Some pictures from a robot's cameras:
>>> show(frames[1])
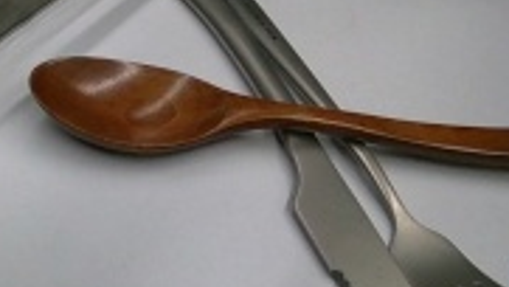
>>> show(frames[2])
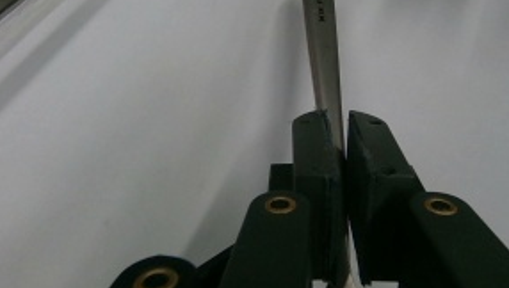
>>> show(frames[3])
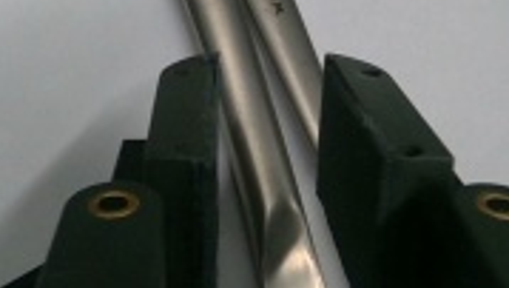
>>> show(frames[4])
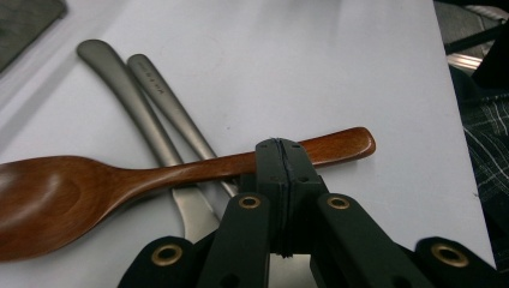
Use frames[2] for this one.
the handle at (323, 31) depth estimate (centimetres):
13
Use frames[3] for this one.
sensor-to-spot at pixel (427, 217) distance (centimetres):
8
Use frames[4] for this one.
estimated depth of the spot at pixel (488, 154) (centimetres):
21
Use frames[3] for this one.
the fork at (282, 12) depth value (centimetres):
14
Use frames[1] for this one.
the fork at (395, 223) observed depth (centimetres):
20
